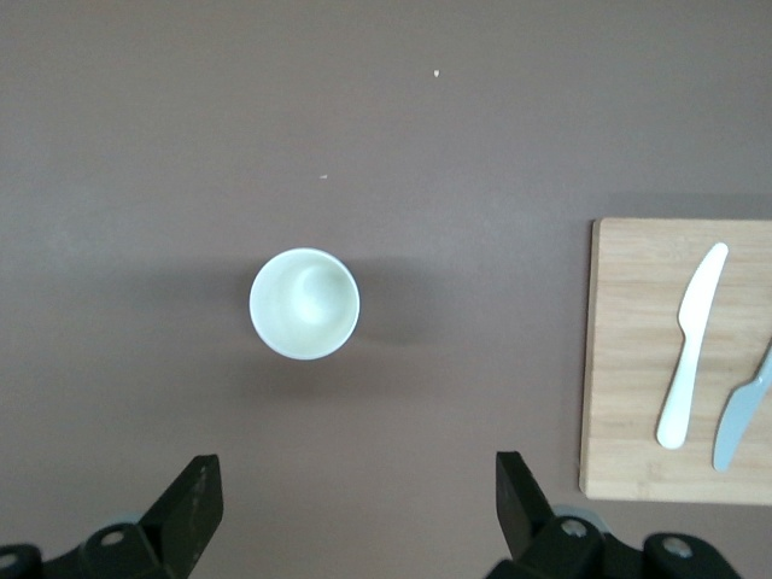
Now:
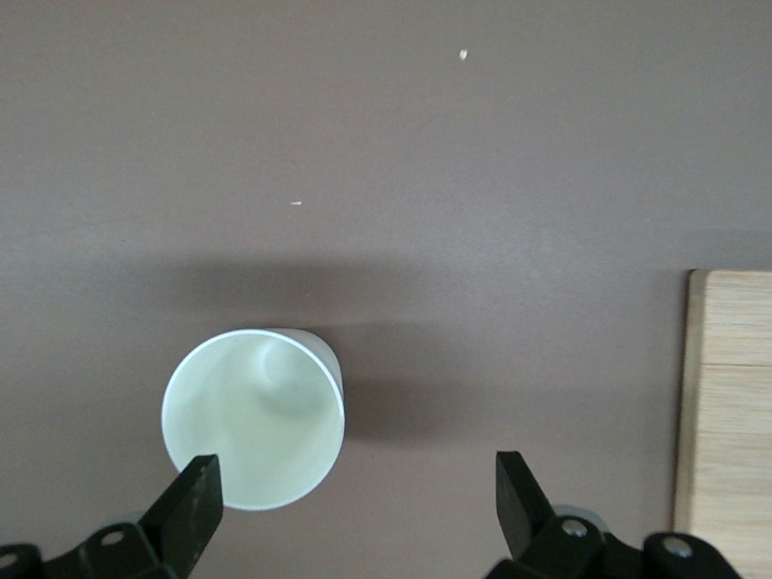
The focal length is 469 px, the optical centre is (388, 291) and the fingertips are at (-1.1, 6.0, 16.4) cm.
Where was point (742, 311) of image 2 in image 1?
[624, 246]
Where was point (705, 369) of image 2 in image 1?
[600, 285]
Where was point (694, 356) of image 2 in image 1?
[594, 277]
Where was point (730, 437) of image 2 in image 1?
[617, 331]
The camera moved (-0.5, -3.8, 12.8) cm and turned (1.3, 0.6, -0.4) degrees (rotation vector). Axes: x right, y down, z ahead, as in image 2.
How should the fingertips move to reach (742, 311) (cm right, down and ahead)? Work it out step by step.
Match in image 1: (624, 246)
Lens distortion: small
Corrected for the turn = (624, 246) rotated by (-1.3, -0.6, 0.4) degrees = (618, 259)
Parallax in x = 618 - 742 = -124 px
Pixels from centre = 618 - 388 = 230 px
Depth = (focal length * move right - pixels from centre * move ahead) / parallax = (469 * (-0.5) - 230 * 12.8) / (-124) = (-234.5 - 2944) / (-124) = -3178.5 / (-124) = 25.6 cm
Right of the camera ~ 19.6 cm
Down from the camera ~ 1.1 cm
From the fingertips = (right, down, depth) - fingertips = (19.6, 1.1, 25.6) - (-1.1, 6.0, 16.4) = (20.7, -4.9, 9.2) cm
Between the fingers? no
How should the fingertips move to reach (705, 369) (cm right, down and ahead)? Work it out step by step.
Match in image 1: (600, 285)
Lens distortion: small
Corrected for the turn = (600, 285) rotated by (-1.3, -0.6, 0.4) degrees = (594, 297)
Parallax in x = 594 - 705 = -111 px
Pixels from centre = 594 - 388 = 206 px
Depth = (focal length * move right - pixels from centre * move ahead) / parallax = (469 * (-0.5) - 206 * 12.8) / (-111) = (-234.5 - 2636.8) / (-111) = -2871.3 / (-111) = 25.9 cm
Right of the camera ~ 17.7 cm
Down from the camera ~ 4.4 cm
From the fingertips = (right, down, depth) - fingertips = (17.7, 4.4, 25.9) - (-1.1, 6.0, 16.4) = (18.8, -1.6, 9.5) cm
Between the fingers? no
